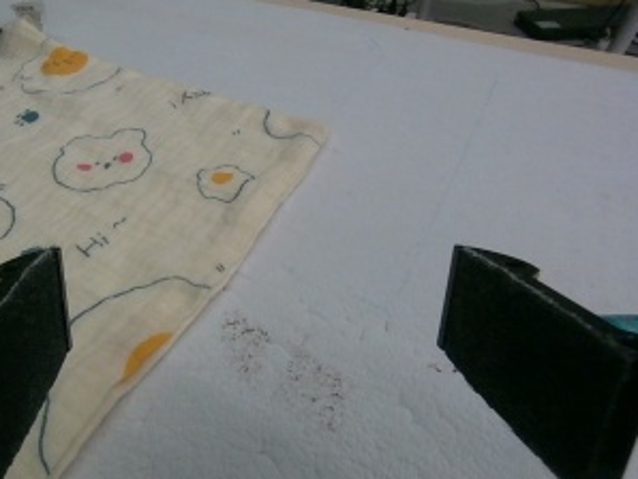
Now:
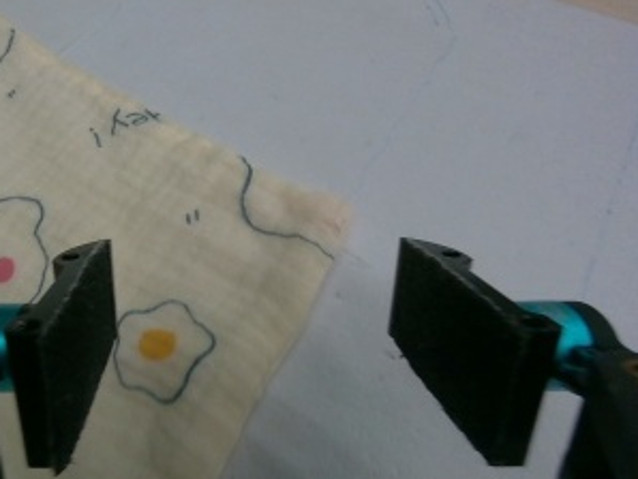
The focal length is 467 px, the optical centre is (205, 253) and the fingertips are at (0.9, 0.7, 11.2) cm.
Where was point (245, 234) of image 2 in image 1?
[268, 138]
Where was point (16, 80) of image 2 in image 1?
[121, 83]
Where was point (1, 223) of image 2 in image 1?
[121, 140]
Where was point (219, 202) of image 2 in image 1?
[251, 125]
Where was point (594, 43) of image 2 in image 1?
[467, 54]
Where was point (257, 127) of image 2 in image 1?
[270, 94]
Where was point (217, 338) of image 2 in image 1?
[255, 176]
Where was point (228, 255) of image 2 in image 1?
[258, 146]
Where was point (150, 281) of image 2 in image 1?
[215, 158]
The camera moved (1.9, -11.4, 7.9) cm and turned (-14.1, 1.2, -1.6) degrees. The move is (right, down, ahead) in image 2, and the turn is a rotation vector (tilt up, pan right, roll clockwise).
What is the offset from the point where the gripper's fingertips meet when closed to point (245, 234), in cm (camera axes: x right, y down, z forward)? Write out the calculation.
In image 1: (268, 138)
Lens distortion: small
With the camera's turn undone = (268, 138) rotated by (14.1, -1.2, 1.6) degrees = (269, 8)
Disparity in y = 8 - 234 = -226 px
Pixels from centre = 8 - 253 = -245 px
Depth = (focal length · move down - pixels from centre · move ahead) / disparity = (467 · (-11.4) - (-245) · 7.9) / (-226) = (-5323.8 - (-1935.5)) / (-226) = -3388.3 / (-226) = 15.0 cm
Right of the camera = (x - centre x) · depth / focal length = (245 - 205) · 15.0 / 467 = 1.3 cm
Down from the camera = (y - centre y) · depth / focal length = (234 - 253) · 15.0 / 467 = -0.6 cm
From the fingertips = (right, down, depth) - fingertips = (1.3, -0.6, 15.0) - (0.9, 0.7, 11.2) = (0.4, -1.3, 3.8) cm
Would the fingertips close on that exact spot? no
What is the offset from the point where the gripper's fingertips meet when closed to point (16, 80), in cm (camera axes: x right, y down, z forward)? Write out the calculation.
In image 1: (121, 83)
Lens distortion: small
With the camera's turn undone = (121, 83) rotated by (14.1, -1.2, 1.6) degrees = (106, -67)
Disparity in y = -67 - 80 = -147 px
Pixels from centre = -67 - 253 = -320 px
Depth = (focal length · move down - pixels from centre · move ahead) / disparity = (467 · (-11.4) - (-320) · 7.9) / (-147) = (-5323.8 - (-2528)) / (-147) = -2795.8 / (-147) = 19.0 cm
Right of the camera = (x - centre x) · depth / focal length = (16 - 205) · 19.0 / 467 = -7.7 cm
Down from the camera = (y - centre y) · depth / focal length = (80 - 253) · 19.0 / 467 = -7.0 cm
From the fingertips = (right, down, depth) - fingertips = (-7.7, -7.0, 19.0) - (0.9, 0.7, 11.2) = (-8.6, -7.7, 7.8) cm
Would the fingertips close on that exact spot? no
